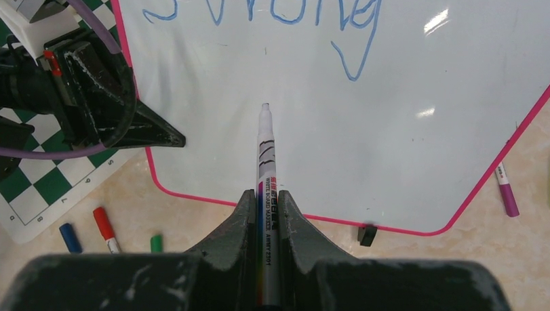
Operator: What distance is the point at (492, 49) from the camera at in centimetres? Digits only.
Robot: 21.5
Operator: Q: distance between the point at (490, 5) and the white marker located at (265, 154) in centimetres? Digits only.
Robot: 19.0
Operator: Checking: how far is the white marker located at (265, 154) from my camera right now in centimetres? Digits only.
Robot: 15.6
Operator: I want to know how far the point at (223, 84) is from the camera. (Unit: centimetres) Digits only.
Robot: 26.0
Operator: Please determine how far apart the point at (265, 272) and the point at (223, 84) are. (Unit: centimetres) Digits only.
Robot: 19.6
